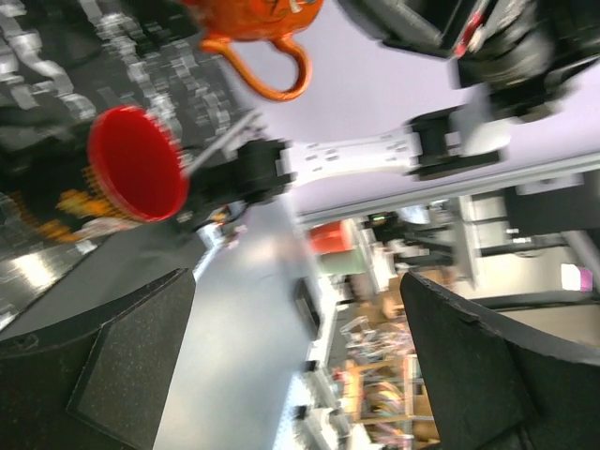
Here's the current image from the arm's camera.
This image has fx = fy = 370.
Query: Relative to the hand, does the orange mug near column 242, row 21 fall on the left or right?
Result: left
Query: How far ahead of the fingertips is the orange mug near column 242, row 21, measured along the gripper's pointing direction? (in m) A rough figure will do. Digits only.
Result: 0.08
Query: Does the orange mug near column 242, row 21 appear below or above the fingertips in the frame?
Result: above
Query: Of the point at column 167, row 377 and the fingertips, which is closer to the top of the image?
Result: the fingertips
